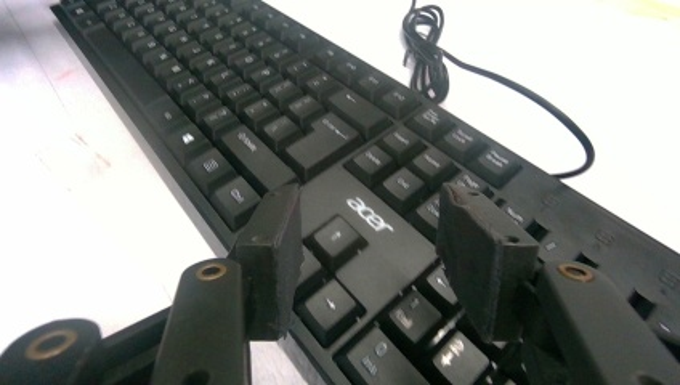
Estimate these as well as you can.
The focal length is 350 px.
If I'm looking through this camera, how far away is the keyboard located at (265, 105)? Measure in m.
around 0.185m

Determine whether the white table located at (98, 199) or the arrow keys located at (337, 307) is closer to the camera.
the arrow keys

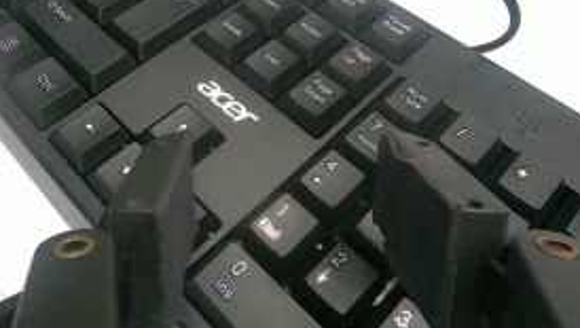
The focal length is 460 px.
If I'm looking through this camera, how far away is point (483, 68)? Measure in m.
around 0.155m

